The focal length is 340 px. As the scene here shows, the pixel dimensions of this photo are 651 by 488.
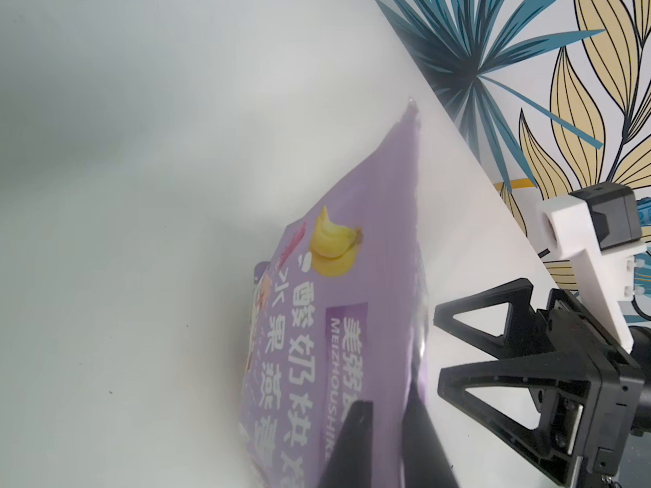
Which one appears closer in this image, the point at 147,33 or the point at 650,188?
the point at 147,33

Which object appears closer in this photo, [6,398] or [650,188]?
[6,398]

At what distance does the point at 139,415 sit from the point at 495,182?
0.540m

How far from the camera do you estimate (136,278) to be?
0.278 m

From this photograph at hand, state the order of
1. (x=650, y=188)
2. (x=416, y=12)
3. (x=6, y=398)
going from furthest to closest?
(x=416, y=12) > (x=650, y=188) > (x=6, y=398)

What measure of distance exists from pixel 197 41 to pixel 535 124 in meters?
0.440

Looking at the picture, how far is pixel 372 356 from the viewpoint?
101 mm

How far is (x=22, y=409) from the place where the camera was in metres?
0.240

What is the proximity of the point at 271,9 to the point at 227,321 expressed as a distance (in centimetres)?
32.2

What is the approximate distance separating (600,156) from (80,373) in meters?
0.581

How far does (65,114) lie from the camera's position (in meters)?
0.284

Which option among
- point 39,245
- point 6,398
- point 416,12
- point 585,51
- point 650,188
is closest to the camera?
point 6,398

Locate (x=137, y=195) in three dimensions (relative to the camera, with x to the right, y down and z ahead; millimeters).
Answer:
(-140, -36, 291)

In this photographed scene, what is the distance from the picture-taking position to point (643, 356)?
18.4 cm

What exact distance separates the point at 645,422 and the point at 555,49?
0.402m

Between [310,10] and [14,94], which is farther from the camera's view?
[310,10]

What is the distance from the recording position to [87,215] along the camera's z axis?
0.275 meters

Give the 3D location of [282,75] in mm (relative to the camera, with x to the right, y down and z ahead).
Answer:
(-45, -173, 377)

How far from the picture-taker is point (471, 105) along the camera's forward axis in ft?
1.651

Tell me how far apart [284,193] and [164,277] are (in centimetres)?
12.0

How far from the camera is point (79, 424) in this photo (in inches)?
9.75

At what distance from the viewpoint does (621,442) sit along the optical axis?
169mm

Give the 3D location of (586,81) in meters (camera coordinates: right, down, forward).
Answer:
(0.332, -0.194, 0.375)
